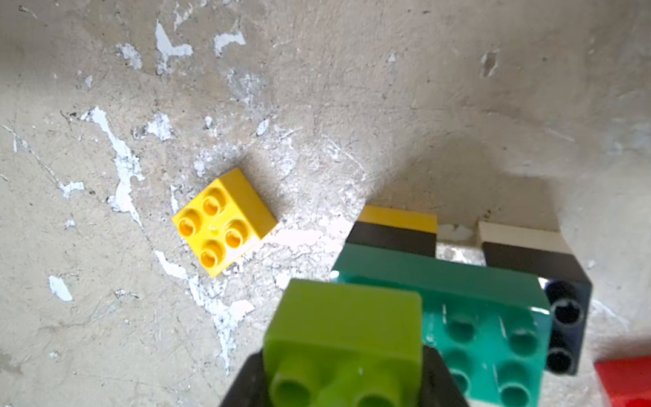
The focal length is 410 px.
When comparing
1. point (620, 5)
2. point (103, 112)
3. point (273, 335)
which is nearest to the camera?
point (273, 335)

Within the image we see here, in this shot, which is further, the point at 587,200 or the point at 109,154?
the point at 109,154

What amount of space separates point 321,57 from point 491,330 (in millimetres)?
114

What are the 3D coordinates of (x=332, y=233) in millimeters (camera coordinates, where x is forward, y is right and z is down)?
(192, 4, 12)

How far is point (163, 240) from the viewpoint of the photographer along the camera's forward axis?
220 millimetres

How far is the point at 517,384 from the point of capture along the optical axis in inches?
4.73

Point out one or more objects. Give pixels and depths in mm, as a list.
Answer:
- lime brick (344, 339): 87 mm
- half-built giraffe (483, 313): 121 mm

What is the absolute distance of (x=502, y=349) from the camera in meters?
0.12

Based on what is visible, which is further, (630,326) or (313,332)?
(630,326)

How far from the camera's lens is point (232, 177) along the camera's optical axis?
18.7 cm

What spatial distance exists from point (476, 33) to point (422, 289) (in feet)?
0.30

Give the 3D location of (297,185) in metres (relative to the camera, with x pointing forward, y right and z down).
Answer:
(0.190, -0.012, -0.009)

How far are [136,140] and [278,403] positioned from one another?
6.34 inches

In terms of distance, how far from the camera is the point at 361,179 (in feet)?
0.59

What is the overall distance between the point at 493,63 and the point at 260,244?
0.427 ft

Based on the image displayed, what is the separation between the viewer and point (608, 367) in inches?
6.80

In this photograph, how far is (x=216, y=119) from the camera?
0.627ft

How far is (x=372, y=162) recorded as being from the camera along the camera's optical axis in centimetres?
17.7
